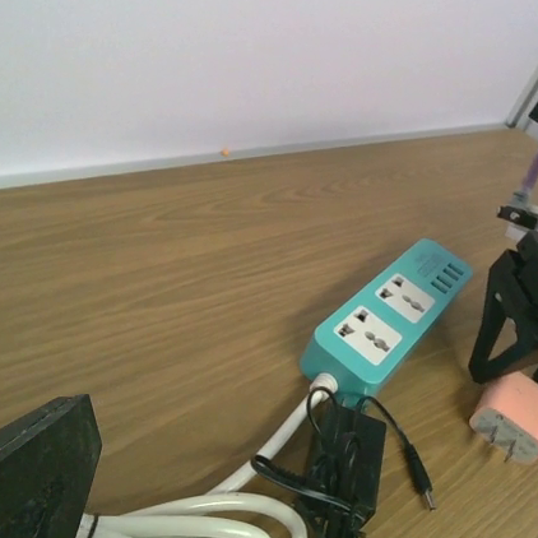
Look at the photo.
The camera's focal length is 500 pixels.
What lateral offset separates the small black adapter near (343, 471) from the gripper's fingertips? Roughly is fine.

Should be 1 centimeter right.

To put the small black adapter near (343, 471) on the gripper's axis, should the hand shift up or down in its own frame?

Shift down.

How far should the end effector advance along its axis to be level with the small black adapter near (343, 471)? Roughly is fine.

Around 8 centimeters forward.

